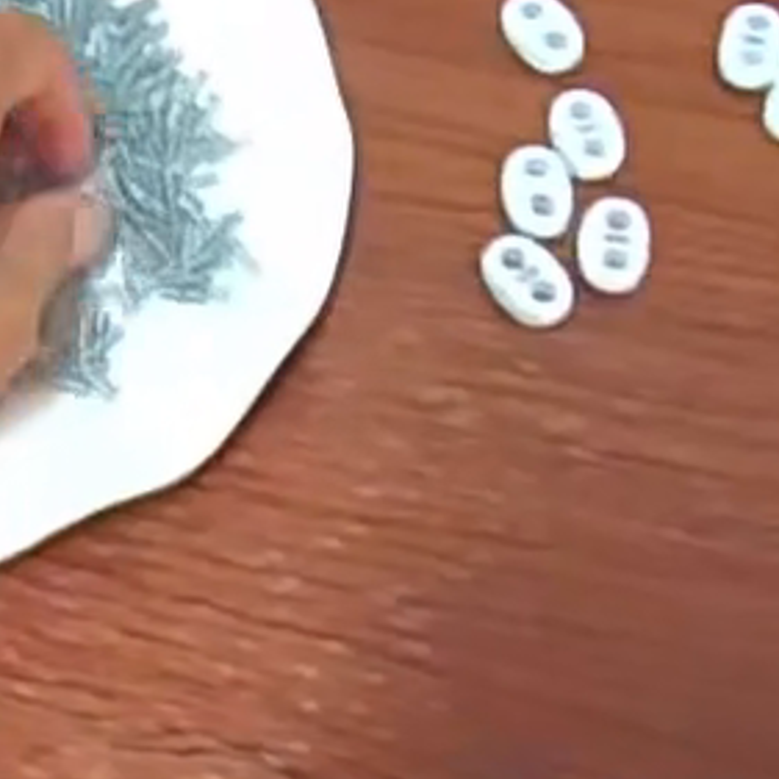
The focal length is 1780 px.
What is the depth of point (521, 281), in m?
0.39
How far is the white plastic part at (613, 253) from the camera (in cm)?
39.7
